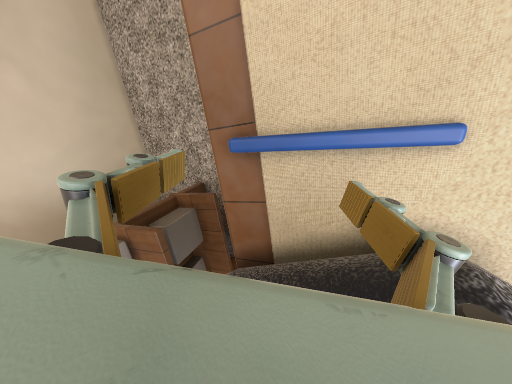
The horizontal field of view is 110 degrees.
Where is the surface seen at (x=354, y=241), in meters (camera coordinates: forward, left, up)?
(0.296, -0.161, -0.081)

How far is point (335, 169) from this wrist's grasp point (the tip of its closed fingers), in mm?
129

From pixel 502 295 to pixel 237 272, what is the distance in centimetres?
32.2

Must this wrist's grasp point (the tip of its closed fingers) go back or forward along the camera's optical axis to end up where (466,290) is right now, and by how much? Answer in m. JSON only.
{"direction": "back", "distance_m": 0.027}

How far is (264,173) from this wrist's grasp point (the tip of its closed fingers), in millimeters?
112

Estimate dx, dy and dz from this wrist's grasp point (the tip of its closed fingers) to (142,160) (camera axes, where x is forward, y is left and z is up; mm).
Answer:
(-57, 99, 11)

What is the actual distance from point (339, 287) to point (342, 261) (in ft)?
0.157

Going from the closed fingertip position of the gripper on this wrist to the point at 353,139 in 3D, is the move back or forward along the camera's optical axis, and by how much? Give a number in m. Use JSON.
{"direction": "forward", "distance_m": 0.036}

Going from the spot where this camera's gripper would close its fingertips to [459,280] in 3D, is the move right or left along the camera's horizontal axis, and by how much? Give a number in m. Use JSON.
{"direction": "right", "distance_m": 0.193}

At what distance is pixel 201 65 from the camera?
291mm

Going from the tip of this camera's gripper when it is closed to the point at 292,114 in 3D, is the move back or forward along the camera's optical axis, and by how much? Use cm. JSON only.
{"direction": "forward", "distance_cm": 6.3}

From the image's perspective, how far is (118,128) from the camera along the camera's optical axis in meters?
1.218

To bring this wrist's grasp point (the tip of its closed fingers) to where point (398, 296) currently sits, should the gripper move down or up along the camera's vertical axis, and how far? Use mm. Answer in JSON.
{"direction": "down", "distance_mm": 64}

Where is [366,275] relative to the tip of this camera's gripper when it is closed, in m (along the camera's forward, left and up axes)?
(0.021, -0.125, -0.116)

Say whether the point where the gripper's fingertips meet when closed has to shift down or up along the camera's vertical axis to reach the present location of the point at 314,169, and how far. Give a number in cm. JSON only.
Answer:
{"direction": "up", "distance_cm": 2.1}

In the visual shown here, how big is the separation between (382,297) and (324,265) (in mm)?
80

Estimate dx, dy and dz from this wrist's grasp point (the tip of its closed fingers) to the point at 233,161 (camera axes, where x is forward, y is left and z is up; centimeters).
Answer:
(13.1, 5.1, 4.2)

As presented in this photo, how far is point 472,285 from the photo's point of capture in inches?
6.88

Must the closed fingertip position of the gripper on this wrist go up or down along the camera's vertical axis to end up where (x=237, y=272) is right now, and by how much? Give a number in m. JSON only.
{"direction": "down", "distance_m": 0.167}

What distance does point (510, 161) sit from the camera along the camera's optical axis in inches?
7.95
